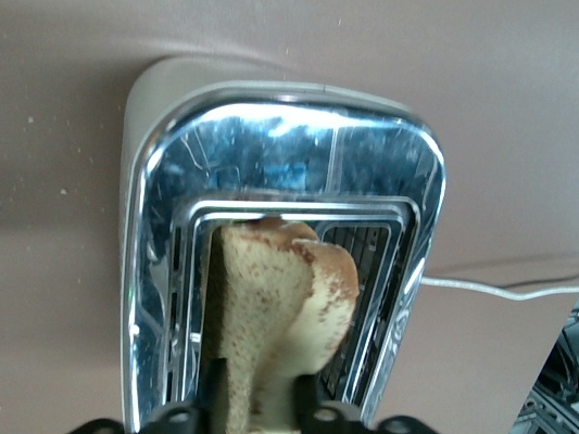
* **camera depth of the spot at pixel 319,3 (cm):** 32.4
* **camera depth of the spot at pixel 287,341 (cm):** 13.6
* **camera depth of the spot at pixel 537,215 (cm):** 51.2
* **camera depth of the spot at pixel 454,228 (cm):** 47.2
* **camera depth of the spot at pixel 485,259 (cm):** 51.2
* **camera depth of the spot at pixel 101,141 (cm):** 30.9
